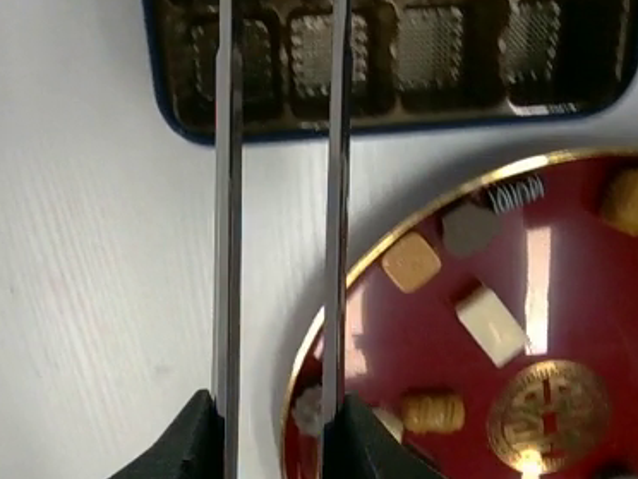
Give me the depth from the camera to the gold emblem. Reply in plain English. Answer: It's 372 mm away.
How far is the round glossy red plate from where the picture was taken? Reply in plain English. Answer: 365 mm, roughly.
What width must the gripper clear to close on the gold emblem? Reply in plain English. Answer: My estimate is 69 mm.
